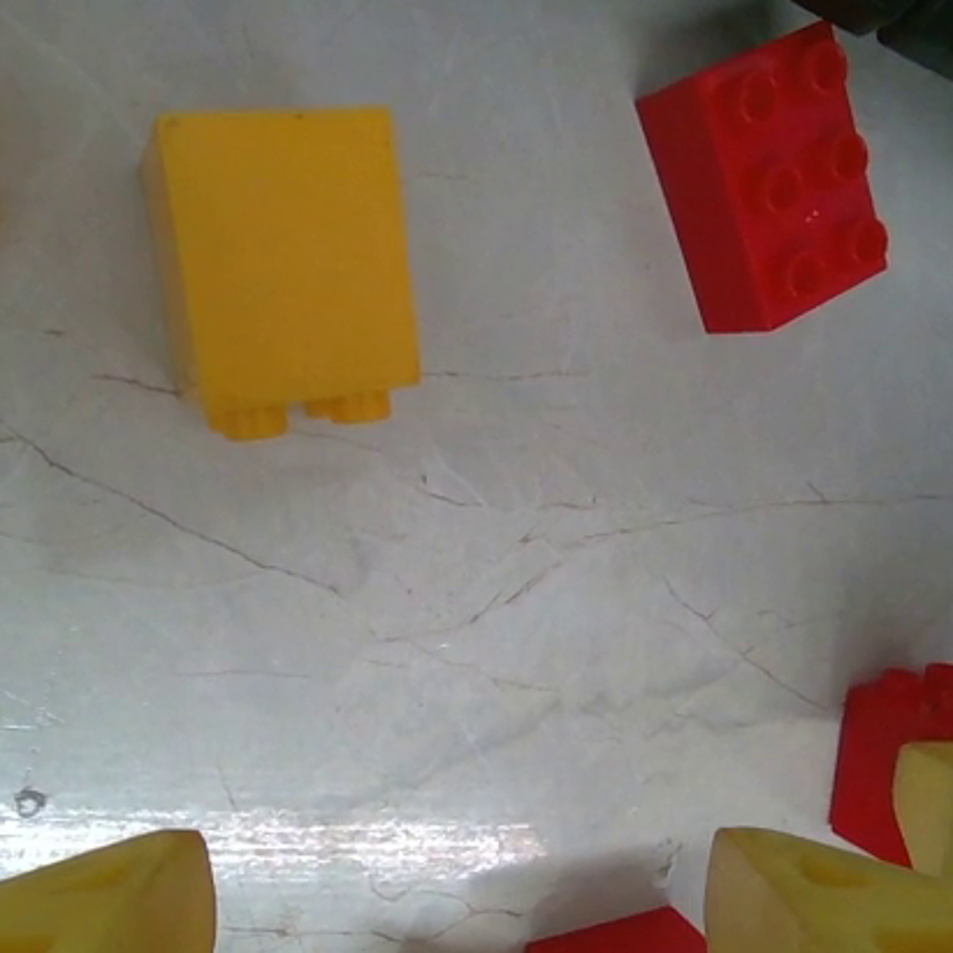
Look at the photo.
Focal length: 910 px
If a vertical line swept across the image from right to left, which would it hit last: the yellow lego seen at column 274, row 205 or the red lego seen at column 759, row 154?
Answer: the yellow lego
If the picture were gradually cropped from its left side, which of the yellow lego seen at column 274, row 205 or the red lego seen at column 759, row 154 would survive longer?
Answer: the red lego
